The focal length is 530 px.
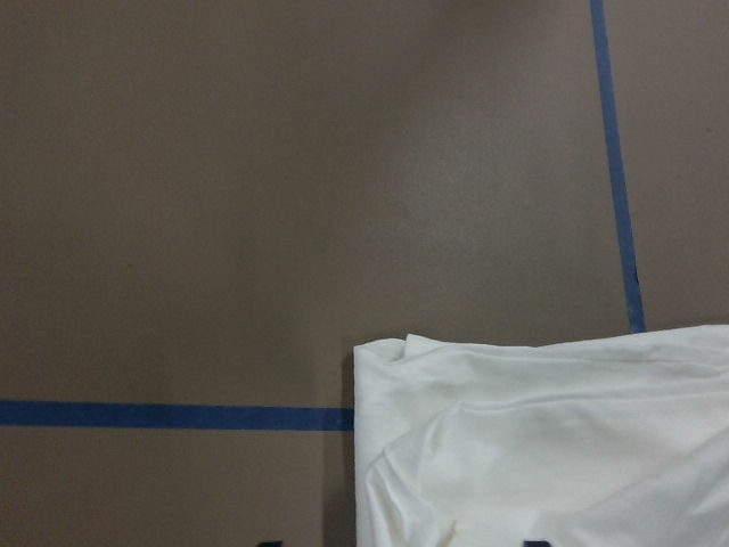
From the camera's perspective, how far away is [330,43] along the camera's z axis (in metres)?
0.297

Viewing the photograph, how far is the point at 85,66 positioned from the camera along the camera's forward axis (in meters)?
0.263

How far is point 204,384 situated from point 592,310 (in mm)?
204

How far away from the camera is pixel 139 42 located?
27.3 centimetres

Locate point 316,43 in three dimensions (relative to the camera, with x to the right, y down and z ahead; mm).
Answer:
(-27, -130, 295)

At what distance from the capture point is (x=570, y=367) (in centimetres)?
26.0

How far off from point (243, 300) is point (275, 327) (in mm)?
20

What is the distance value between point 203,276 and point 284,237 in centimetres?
4.2

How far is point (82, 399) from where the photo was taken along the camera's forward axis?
22.1 centimetres

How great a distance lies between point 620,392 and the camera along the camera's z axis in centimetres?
26.3

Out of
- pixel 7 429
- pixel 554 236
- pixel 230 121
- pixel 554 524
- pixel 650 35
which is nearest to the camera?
pixel 7 429

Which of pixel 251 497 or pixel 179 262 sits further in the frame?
pixel 179 262

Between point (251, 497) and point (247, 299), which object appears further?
point (247, 299)

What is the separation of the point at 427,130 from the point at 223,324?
152 millimetres

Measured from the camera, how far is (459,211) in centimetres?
28.5

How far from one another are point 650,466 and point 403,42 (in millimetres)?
262

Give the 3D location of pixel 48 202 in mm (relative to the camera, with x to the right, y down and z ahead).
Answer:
(-145, -34, 243)

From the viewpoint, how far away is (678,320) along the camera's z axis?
0.299 meters

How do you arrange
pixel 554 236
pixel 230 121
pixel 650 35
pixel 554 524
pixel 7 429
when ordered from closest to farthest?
pixel 7 429, pixel 554 524, pixel 230 121, pixel 554 236, pixel 650 35

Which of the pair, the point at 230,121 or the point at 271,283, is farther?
the point at 230,121

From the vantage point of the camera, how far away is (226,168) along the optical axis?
0.265 metres

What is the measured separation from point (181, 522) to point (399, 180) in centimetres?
18.9

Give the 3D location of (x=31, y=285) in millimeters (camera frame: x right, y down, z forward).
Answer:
(-146, 4, 232)
